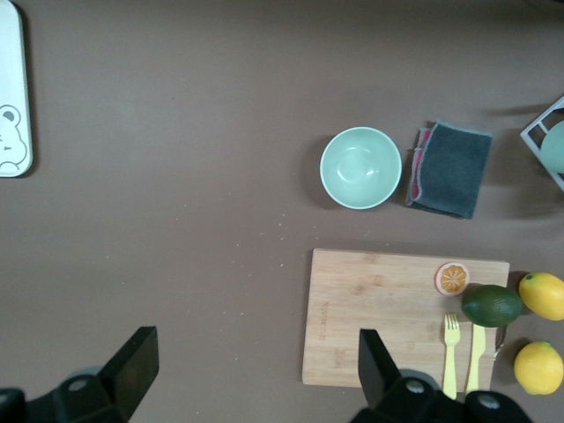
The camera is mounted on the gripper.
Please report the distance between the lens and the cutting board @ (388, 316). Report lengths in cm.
56.8 cm

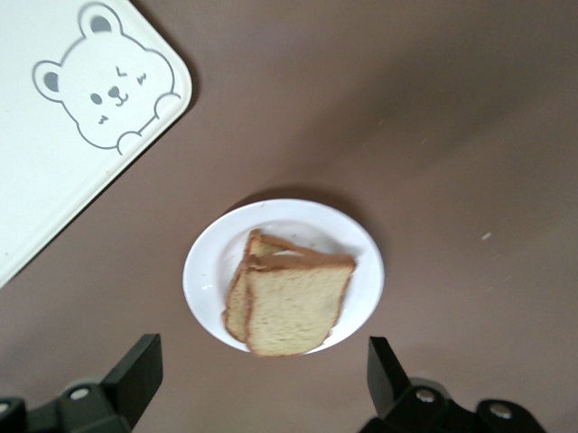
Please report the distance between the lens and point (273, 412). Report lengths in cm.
55.8 cm

